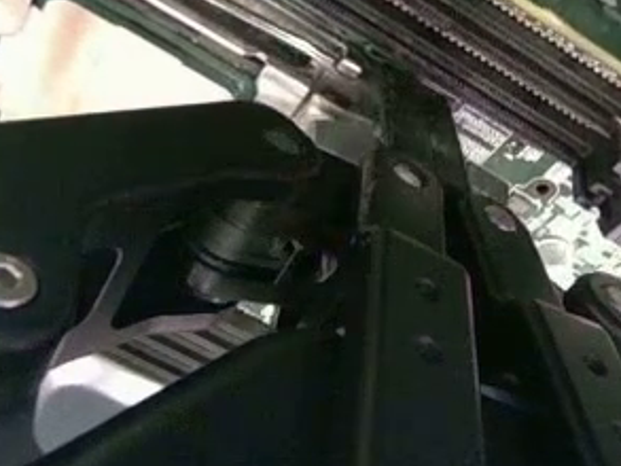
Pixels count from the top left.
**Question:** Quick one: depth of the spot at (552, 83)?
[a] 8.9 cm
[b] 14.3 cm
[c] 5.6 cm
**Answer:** [b] 14.3 cm

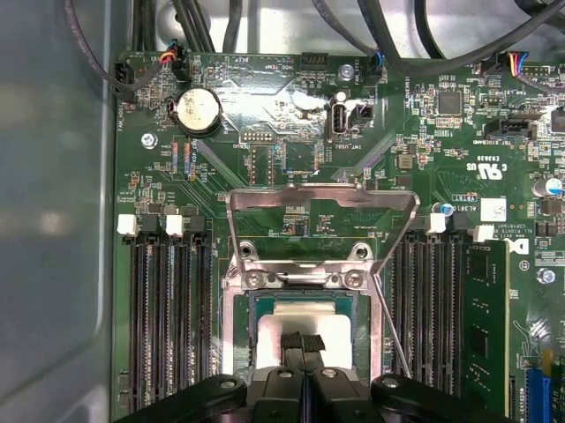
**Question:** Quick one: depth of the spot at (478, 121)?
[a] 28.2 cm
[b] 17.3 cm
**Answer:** [b] 17.3 cm

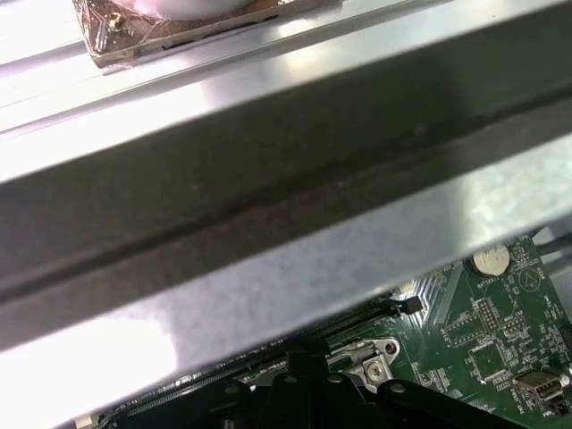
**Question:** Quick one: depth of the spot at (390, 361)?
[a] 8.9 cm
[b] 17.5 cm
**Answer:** [b] 17.5 cm

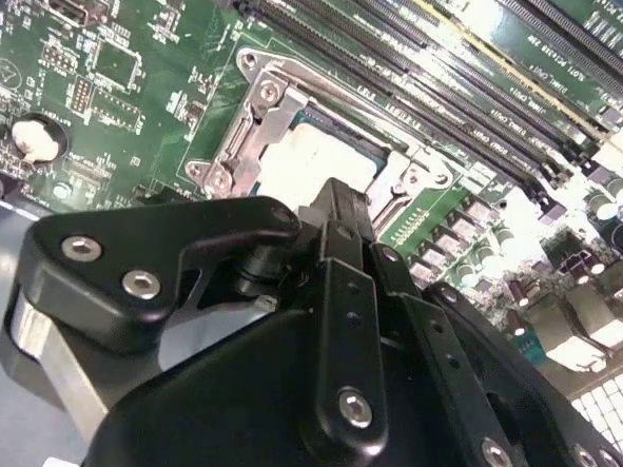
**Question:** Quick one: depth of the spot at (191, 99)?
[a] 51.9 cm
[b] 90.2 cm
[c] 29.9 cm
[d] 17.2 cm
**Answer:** [d] 17.2 cm

